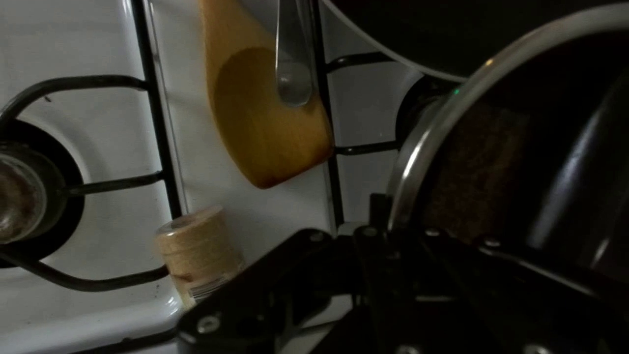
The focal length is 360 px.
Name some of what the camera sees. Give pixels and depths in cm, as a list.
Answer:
- wooden spoon (246, 112): 23.1 cm

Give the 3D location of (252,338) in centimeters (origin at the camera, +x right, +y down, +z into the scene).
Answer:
(-1.6, 3.9, 8.7)

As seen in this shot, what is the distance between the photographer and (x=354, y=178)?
0.928 feet

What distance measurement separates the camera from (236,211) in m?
0.249

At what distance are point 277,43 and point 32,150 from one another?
0.179 metres

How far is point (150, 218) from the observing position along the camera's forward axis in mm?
259

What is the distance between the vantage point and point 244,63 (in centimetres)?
22.4

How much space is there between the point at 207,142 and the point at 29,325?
179 mm

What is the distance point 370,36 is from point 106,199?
207mm

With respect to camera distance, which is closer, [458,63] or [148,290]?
[458,63]

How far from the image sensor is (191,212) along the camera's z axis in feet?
0.795

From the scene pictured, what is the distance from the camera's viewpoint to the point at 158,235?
0.209 m

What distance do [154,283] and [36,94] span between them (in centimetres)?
14.7

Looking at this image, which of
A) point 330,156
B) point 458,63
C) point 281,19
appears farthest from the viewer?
point 330,156

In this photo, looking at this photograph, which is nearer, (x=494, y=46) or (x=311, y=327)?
(x=311, y=327)

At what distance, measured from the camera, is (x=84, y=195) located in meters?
0.249

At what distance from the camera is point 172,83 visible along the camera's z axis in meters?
0.232

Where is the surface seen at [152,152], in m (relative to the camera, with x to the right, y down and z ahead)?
(-0.116, -0.018, 0.252)
